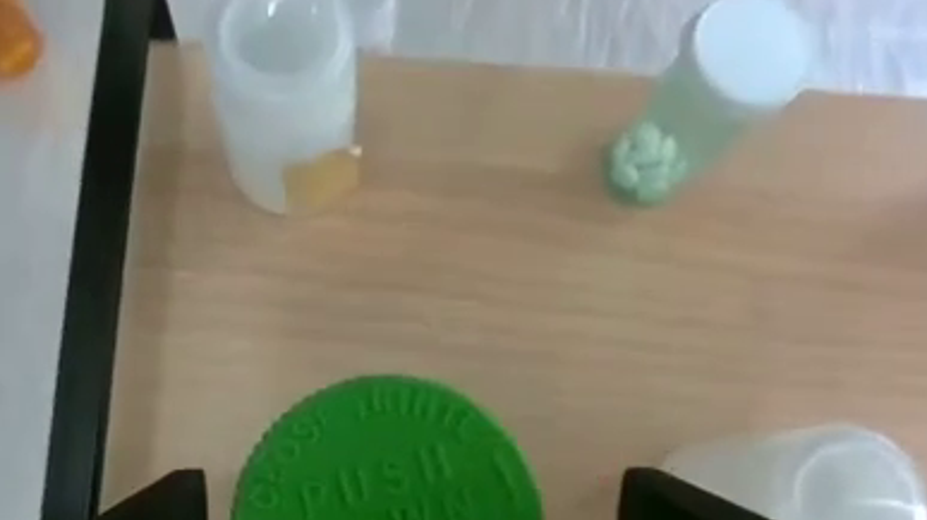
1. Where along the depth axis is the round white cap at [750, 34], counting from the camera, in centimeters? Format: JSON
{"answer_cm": 15.9}
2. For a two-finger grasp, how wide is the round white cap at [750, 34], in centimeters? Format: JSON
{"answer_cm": 2.5}
